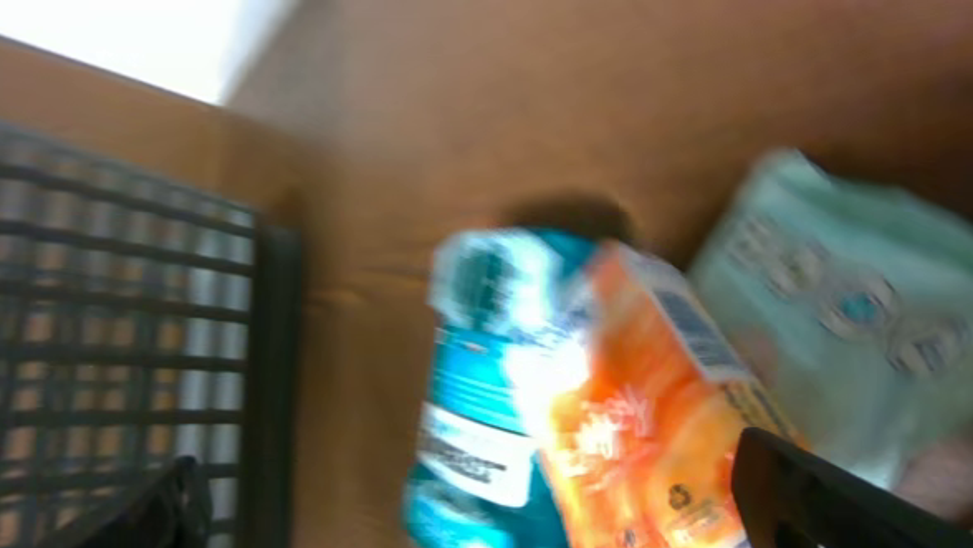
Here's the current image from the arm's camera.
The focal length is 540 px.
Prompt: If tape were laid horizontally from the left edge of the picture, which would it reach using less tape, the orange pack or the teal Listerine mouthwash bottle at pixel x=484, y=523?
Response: the teal Listerine mouthwash bottle

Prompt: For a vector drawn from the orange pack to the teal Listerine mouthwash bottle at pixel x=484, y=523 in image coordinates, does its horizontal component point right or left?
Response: left

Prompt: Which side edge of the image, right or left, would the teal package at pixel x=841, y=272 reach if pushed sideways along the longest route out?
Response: left

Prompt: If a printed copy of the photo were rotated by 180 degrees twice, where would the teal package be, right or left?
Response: right

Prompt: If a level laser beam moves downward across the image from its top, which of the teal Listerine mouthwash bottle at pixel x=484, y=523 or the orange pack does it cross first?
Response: the orange pack

